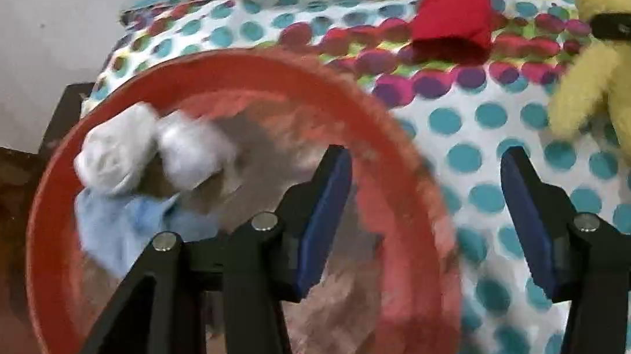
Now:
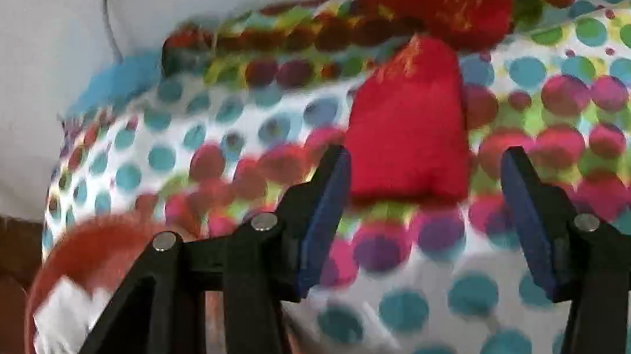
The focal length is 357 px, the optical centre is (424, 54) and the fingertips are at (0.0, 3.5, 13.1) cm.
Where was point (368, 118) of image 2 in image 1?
[431, 4]
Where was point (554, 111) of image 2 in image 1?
[541, 29]
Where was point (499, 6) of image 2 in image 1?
out of view
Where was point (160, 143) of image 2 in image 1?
[252, 21]
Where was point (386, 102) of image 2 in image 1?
out of view
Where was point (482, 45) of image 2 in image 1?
out of view
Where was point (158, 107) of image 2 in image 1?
out of view
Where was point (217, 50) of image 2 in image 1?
out of view
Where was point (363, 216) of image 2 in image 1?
[420, 67]
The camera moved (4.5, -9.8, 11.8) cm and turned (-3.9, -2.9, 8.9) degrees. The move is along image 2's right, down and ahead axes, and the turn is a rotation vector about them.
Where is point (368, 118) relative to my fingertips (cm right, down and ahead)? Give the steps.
In image 1: (431, 4)
Lens distortion: small
Without the rotation = (431, 4) rotated by (3.9, 2.9, -8.9) degrees = (439, -23)
Shift in y = -23 - 118 = -141 px
Pixels from centre = -23 - 54 = -77 px
Depth = (focal length · move down - pixels from centre · move ahead) / shift = (357 · (-9.8) - (-77) · 11.8) / (-141) = (-3498.6 - (-908.6)) / (-141) = -2590 / (-141) = 18.4 cm
Right of the camera ≈ -3.0 cm
Down from the camera ≈ 3.4 cm
From the fingertips = (right, down, depth) - fingertips = (-3.0, 3.4, 18.4) - (0.0, 3.5, 13.1) = (-3.0, -0.1, 5.3) cm
Between the fingers? no
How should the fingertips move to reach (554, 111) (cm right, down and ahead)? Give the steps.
In image 1: (541, 29)
Lens distortion: small
Without the rotation = (541, 29) rotated by (3.9, 2.9, -8.9) degrees = (555, -16)
Shift in y = -16 - 111 = -127 px
Pixels from centre = -16 - 54 = -70 px
Depth = (focal length · move down - pixels from centre · move ahead) / shift = (357 · (-9.8) - (-70) · 11.8) / (-127) = (-3498.6 - (-826)) / (-127) = -2672.6 / (-127) = 21.0 cm
Right of the camera ≈ 8.1 cm
Down from the camera ≈ 3.6 cm
From the fingertips = (right, down, depth) - fingertips = (8.1, 3.6, 21.0) - (0.0, 3.5, 13.1) = (8.1, 0.1, 7.9) cm
Between the fingers? no
